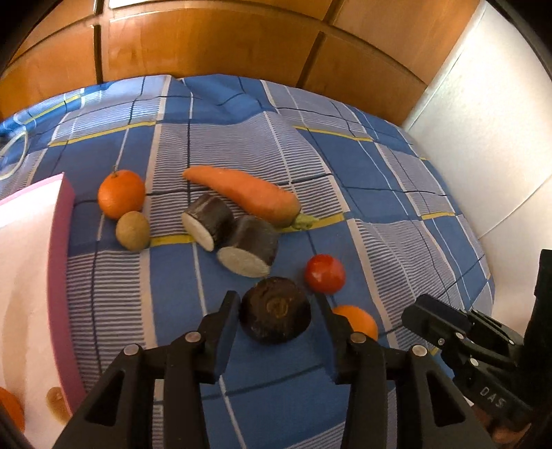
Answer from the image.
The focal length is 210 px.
Is the camera closer to the spot at (252, 60) than to the spot at (422, 253)?
1. No 2. Yes

1.

Is the camera closer to the spot at (111, 331) than to the spot at (223, 114)?
1. Yes 2. No

1.

What's the depth to the spot at (109, 215)?
1. 11.7 cm 2. 52.7 cm 3. 24.8 cm

1.

